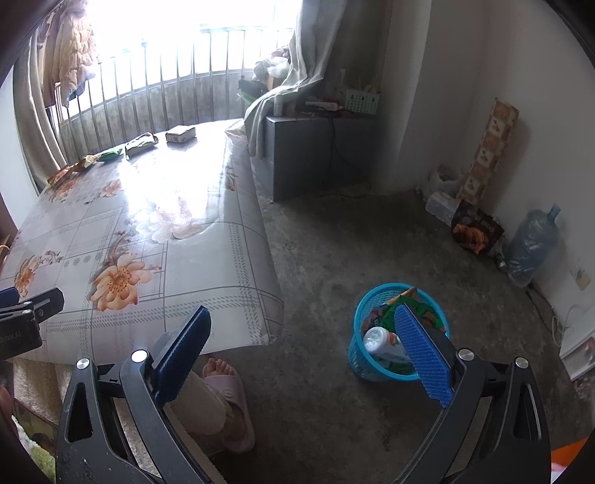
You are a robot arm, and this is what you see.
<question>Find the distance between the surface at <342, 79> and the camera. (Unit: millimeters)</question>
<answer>Maybe 942 mm.</answer>
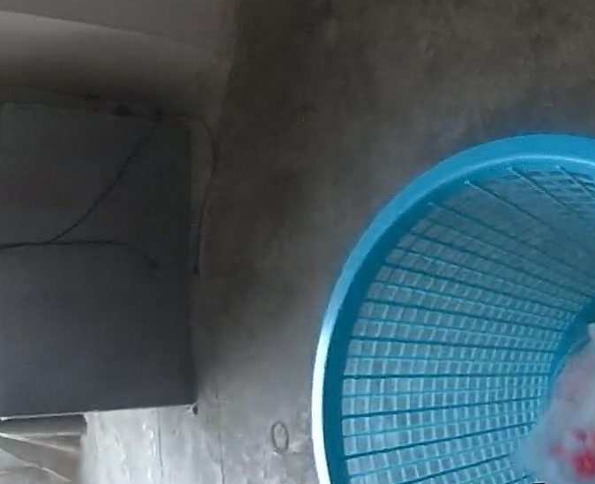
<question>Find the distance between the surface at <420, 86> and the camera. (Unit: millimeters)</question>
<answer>Maybe 606 mm.</answer>
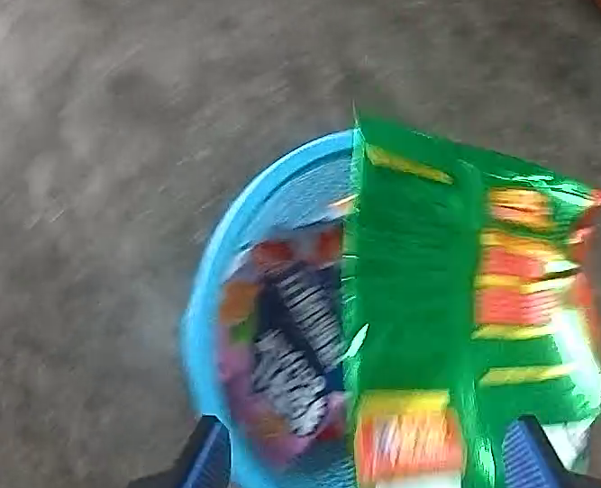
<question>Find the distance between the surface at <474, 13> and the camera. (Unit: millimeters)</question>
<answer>Maybe 696 mm.</answer>
